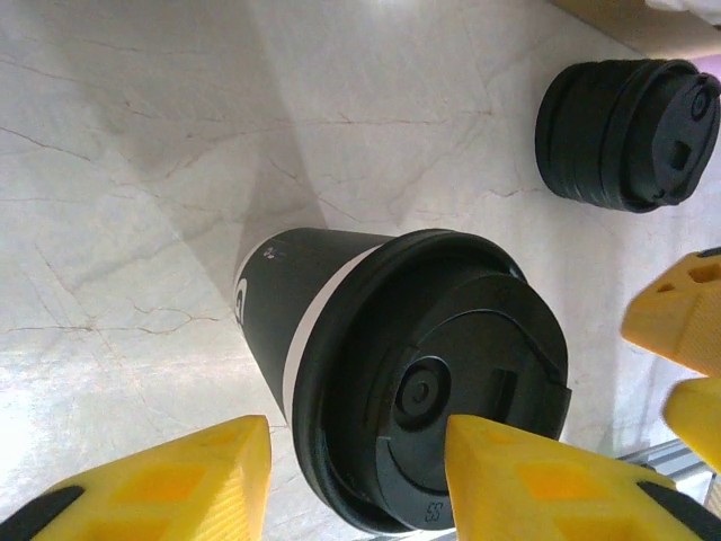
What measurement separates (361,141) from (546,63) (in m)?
0.146

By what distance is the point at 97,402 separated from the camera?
18.7 centimetres

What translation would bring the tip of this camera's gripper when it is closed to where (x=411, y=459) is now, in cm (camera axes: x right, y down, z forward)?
(1.3, 1.0, 1.3)

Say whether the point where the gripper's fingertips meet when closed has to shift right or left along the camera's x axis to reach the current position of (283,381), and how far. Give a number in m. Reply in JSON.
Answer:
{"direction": "left", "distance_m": 0.020}

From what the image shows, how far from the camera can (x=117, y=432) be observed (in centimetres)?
19.4

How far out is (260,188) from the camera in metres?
0.203

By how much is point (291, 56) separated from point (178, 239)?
3.74 inches

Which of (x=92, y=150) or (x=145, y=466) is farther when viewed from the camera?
(x=92, y=150)

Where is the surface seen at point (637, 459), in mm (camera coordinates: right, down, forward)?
(306, 202, 473)

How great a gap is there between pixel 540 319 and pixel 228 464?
92 millimetres

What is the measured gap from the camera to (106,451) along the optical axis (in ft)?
0.633

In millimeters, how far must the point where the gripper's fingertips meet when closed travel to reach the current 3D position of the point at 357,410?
8

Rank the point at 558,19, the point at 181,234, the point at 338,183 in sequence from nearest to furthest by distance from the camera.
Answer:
the point at 181,234 < the point at 338,183 < the point at 558,19

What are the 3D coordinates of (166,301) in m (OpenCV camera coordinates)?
(-0.082, 0.013, 0.192)

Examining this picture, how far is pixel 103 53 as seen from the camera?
16.2 cm

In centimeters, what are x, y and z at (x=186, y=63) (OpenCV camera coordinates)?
(-6.7, -8.4, 17.6)

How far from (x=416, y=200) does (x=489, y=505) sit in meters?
0.198

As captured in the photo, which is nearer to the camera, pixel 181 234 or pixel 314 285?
pixel 314 285

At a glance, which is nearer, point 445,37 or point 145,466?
point 145,466

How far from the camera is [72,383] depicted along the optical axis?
0.181 metres

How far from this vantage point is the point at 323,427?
0.105m

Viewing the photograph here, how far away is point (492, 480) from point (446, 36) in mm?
233

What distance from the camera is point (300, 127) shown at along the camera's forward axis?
206 millimetres

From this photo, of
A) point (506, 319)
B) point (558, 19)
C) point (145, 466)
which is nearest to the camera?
point (145, 466)

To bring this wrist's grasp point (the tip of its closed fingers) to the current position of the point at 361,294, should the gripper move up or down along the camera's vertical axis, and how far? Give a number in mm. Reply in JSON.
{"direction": "up", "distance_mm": 30}

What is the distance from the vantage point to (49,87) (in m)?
0.156

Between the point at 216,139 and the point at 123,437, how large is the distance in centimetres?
13.8
